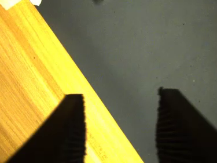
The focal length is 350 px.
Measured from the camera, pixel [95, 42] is 38.1cm away.
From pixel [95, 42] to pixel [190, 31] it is 10.7cm.
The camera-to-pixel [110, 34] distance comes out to 38.1cm.
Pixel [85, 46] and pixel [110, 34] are 3.0cm apart.
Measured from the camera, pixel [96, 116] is 39.1cm away.
